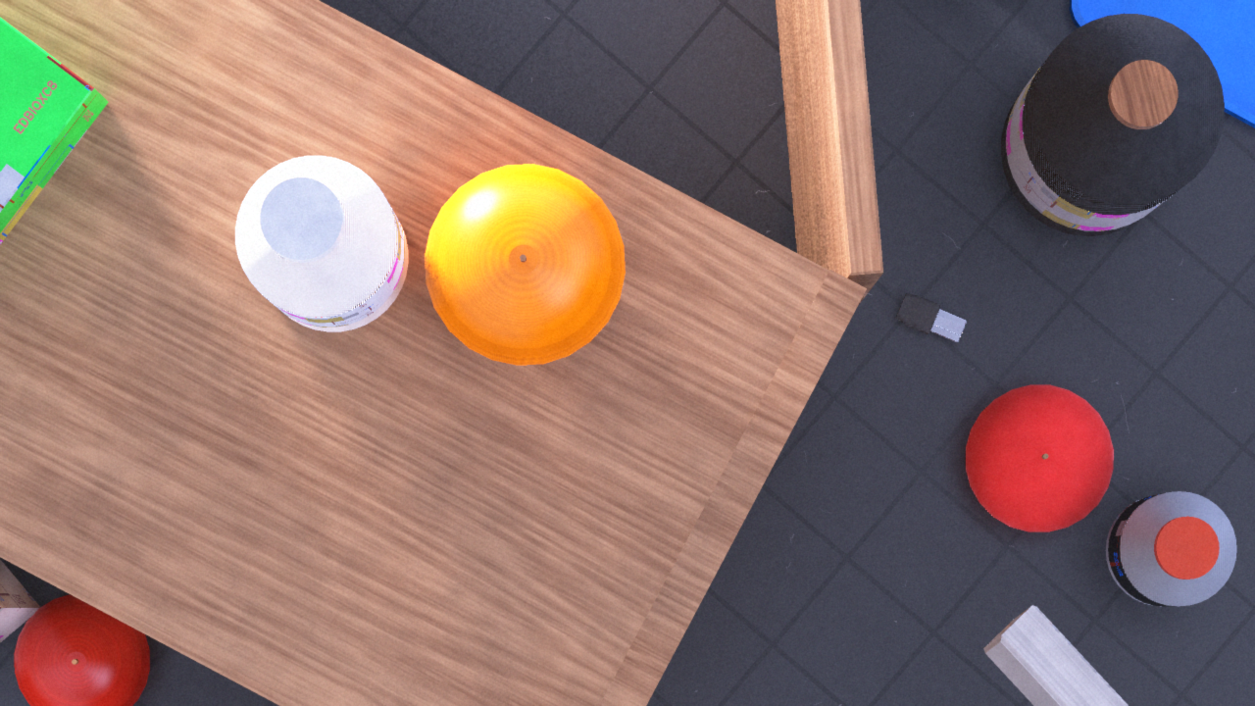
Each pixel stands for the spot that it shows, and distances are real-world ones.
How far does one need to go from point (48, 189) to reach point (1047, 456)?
666mm

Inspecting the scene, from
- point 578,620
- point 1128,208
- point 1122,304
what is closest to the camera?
point 578,620

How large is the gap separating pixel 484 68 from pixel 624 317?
0.596 metres

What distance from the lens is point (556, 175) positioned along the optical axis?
2247 millimetres

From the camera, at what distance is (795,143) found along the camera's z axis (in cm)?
276.2

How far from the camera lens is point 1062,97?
261.9cm

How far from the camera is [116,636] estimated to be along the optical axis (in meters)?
2.807

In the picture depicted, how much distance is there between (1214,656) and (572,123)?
417 millimetres

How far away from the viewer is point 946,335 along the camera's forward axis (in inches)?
112.56

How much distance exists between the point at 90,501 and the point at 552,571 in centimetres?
18.7

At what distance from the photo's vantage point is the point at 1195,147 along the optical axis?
2.622 m

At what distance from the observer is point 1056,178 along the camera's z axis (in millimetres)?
2665

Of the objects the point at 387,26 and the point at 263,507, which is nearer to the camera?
the point at 263,507

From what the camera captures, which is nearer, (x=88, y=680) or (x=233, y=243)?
(x=233, y=243)

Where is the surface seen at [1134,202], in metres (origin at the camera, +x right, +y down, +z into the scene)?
(0.233, -0.069, 2.637)

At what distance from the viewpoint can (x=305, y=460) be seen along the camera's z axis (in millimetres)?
2294

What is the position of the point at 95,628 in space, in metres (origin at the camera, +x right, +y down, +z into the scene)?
(-0.260, 0.135, 2.805)
